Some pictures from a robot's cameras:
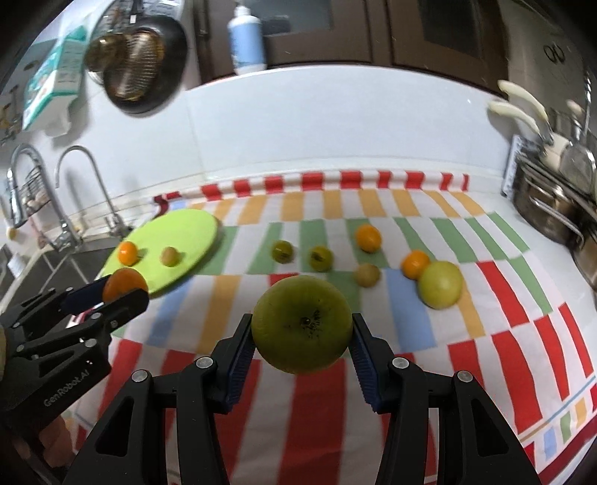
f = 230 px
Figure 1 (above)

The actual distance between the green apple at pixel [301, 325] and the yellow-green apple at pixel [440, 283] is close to 16.5 cm.
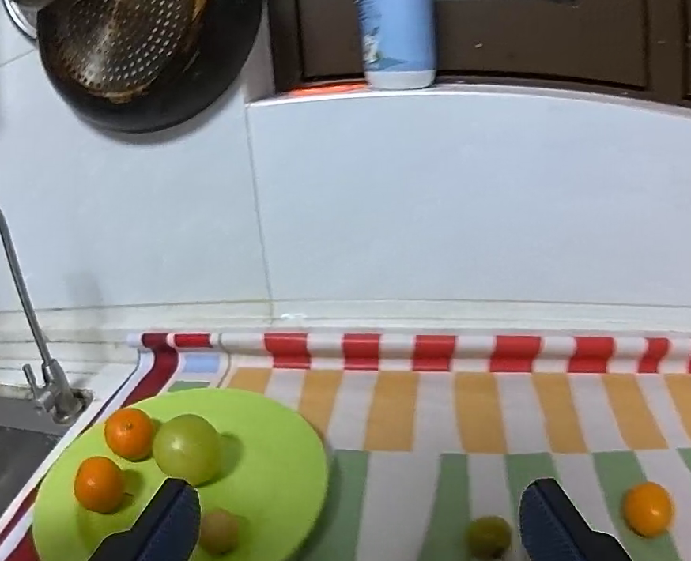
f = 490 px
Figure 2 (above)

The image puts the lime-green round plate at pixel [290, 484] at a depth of 30.0 cm.
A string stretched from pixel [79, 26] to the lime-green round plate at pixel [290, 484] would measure 40.9 cm.
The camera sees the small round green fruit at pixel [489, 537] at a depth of 23.9 cm.
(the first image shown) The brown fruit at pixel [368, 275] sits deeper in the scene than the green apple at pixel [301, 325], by 14.1 cm.
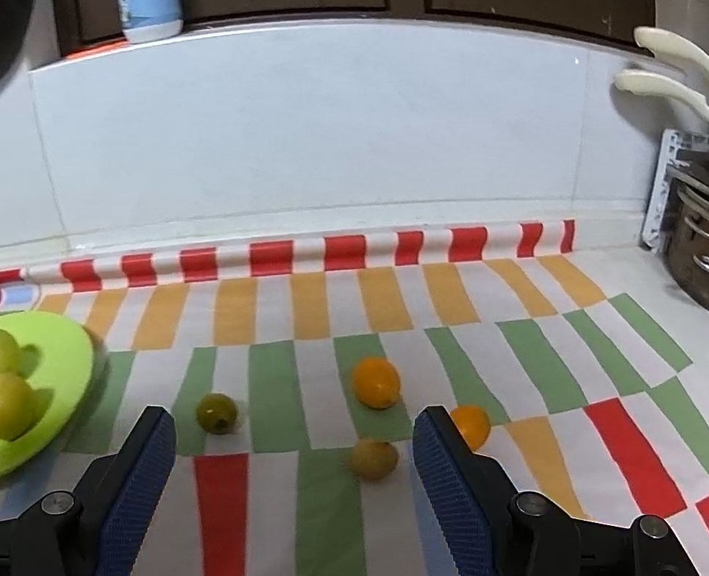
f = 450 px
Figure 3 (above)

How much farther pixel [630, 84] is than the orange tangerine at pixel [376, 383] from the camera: 10.3 cm.
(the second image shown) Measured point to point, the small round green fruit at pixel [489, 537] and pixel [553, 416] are 15.7 cm apart.
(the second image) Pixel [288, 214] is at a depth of 42.8 cm.
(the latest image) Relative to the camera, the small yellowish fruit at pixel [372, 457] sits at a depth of 25.1 cm.
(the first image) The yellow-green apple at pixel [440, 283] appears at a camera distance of 19.1 cm.
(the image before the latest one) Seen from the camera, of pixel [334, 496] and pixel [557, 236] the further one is pixel [557, 236].
